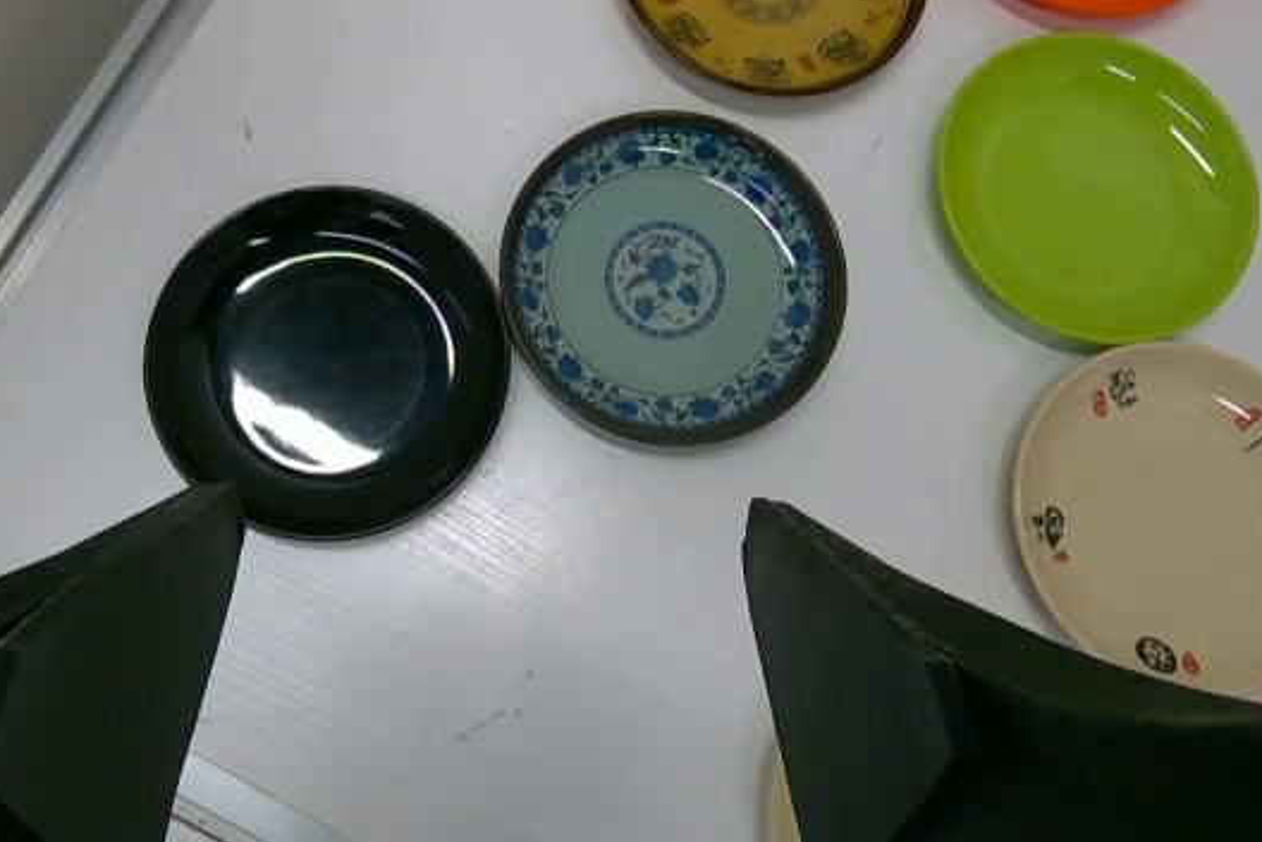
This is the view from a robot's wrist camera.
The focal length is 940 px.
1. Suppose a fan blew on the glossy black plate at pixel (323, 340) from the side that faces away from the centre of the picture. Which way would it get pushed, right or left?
Right.
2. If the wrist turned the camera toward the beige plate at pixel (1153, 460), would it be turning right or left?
Right.
